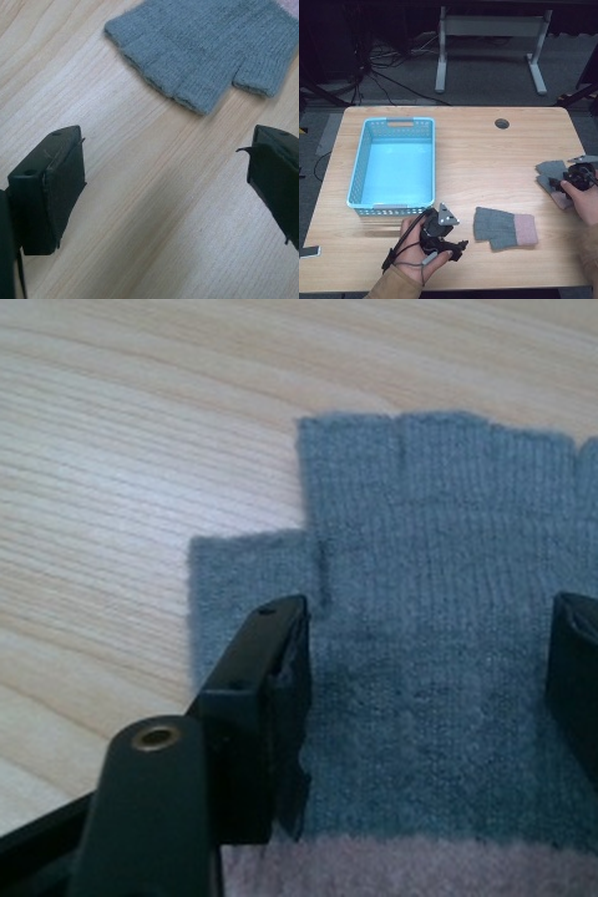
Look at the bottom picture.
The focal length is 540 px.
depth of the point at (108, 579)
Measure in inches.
about 5.5 inches
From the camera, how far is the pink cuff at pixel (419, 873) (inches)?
about 3.4 inches
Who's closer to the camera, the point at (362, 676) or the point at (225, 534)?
the point at (362, 676)
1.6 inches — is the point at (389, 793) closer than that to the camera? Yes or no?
no
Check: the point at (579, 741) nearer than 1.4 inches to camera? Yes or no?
no
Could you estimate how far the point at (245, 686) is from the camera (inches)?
about 2.8 inches
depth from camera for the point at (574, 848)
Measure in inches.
about 3.3 inches
